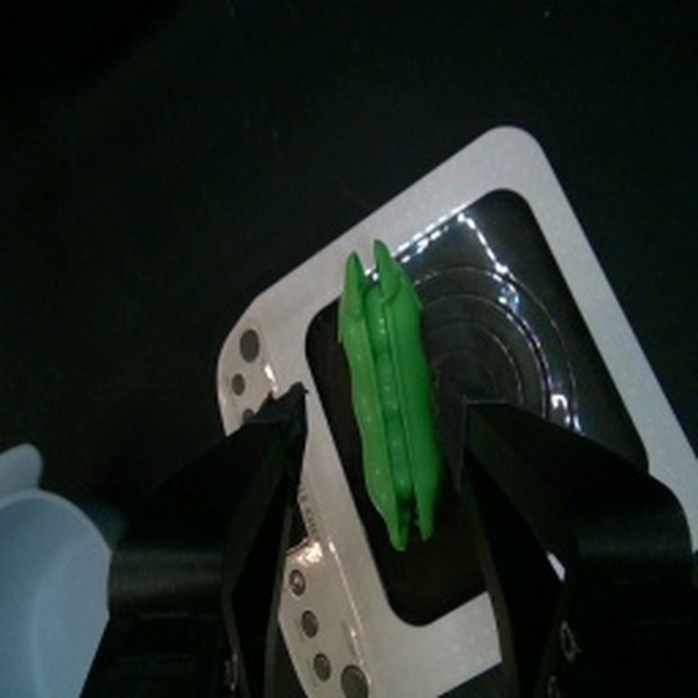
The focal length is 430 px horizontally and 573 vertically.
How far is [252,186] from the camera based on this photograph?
9.86 inches

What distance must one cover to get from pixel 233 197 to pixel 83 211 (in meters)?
0.113

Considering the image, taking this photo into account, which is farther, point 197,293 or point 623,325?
point 197,293

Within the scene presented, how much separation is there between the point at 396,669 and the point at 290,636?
51 millimetres

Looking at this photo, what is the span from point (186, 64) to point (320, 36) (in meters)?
0.092

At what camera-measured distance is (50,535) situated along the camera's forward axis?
24.5 centimetres

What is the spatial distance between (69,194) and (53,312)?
0.202ft

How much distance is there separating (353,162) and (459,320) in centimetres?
9.0

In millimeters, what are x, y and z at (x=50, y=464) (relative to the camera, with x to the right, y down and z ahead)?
(-186, 55, 262)

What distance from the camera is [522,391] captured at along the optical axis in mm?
190

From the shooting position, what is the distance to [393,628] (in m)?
0.188

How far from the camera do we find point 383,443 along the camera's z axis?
170 millimetres

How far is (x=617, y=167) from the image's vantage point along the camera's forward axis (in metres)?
0.199

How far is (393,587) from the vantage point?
0.193m

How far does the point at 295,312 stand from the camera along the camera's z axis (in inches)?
8.61

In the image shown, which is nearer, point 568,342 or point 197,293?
point 568,342

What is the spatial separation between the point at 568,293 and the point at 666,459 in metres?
0.063

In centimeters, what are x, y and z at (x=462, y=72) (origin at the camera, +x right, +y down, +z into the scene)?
(5.9, -10.9, 22.6)

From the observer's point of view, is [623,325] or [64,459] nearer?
[623,325]

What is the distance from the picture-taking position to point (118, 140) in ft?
0.929

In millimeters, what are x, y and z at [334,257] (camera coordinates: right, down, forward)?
(-9, -34, 219)
